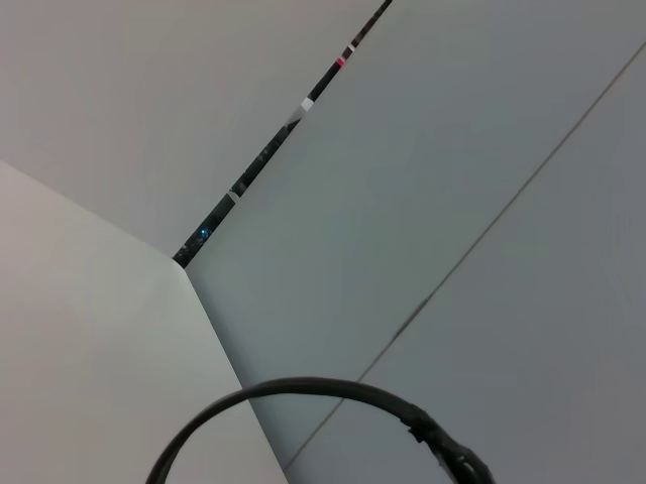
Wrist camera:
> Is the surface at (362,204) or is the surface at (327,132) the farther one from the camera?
The surface at (327,132).
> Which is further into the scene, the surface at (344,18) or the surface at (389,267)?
The surface at (344,18).
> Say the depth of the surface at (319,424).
56.1 centimetres.
